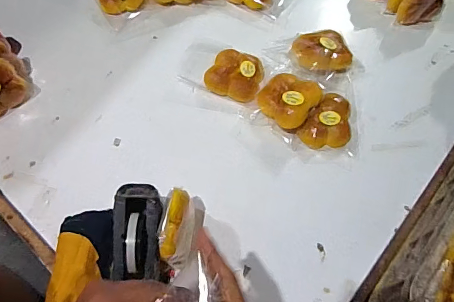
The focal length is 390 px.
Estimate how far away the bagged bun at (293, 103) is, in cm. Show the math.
Opposite edges: (315, 82), (280, 128)
Physical size ≈ 11.3 cm
Size in pixels = √((315 - 280)² + (128 - 82)²) = 58 px
Distance from the camera = focal length × physical size / size in pixels = 390 × 11.3 / 58 = 76.0 cm
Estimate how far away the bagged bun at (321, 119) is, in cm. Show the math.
Opposite edges: (328, 93), (328, 149)
Physical size ≈ 10.8 cm
Size in pixels = 149 - 93 = 56 px
Distance from the camera = focal length × physical size / size in pixels = 390 × 10.8 / 56 = 75.2 cm
